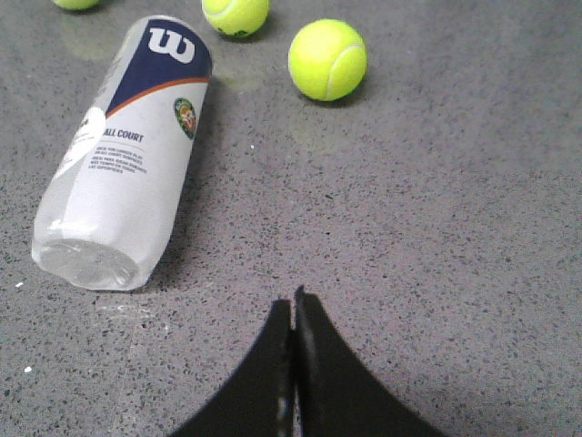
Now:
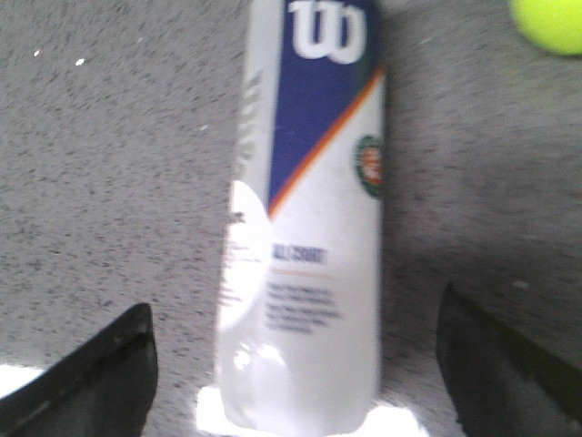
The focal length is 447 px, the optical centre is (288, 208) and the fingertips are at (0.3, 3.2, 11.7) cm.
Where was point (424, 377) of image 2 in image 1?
[207, 269]
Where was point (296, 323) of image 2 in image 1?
[111, 166]
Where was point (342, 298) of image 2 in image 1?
[149, 162]
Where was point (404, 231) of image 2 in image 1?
[210, 186]
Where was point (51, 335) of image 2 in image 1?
out of view
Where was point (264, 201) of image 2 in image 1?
[104, 110]
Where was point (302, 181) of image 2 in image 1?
[135, 101]
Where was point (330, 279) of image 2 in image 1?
[143, 151]
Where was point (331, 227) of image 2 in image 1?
[150, 128]
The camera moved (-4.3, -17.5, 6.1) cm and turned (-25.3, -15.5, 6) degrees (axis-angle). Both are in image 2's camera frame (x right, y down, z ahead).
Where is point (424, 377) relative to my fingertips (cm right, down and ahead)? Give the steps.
Same point in image 1: (207, 269)
Lens distortion: small
Without the rotation = (207, 269) rotated by (25.3, 15.5, -6) degrees = (326, 68)
Disparity in y = 68 - 377 = -309 px
Pixels from centre = 68 - 208 = -140 px
Depth = (focal length * move down - pixels from centre * move ahead) / disparity = (447 * (-17.5) - (-140) * 6.1) / (-309) = (-7822.5 - (-854)) / (-309) = -6968.5 / (-309) = 22.6 cm
Right of the camera = (x - centre x) * depth / focal length = (424 - 288) * 22.6 / 447 = 6.9 cm
Down from the camera = (y - centre y) * depth / focal length = (377 - 208) * 22.6 / 447 = 8.5 cm
From the fingertips = (right, down, depth) - fingertips = (6.9, 8.5, 22.6) - (0.3, 3.2, 11.7) = (6.6, 5.3, 10.9) cm
Between the fingers? no
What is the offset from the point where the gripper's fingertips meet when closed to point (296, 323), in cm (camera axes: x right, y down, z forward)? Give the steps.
Same point in image 1: (111, 166)
Lens distortion: small
Without the rotation = (111, 166) rotated by (25.3, 15.5, -6) degrees = (213, -31)
Disparity in y = -31 - 323 = -354 px
Pixels from centre = -31 - 208 = -239 px
Depth = (focal length * move down - pixels from centre * move ahead) / disparity = (447 * (-17.5) - (-239) * 6.1) / (-354) = (-7822.5 - (-1457.9)) / (-354) = -6364.6 / (-354) = 18.0 cm
Right of the camera = (x - centre x) * depth / focal length = (296 - 288) * 18.0 / 447 = 0.3 cm
Down from the camera = (y - centre y) * depth / focal length = (323 - 208) * 18.0 / 447 = 4.6 cm
From the fingertips = (right, down, depth) - fingertips = (0.3, 4.6, 18.0) - (0.3, 3.2, 11.7) = (0.0, 1.4, 6.3) cm
Between the fingers? no
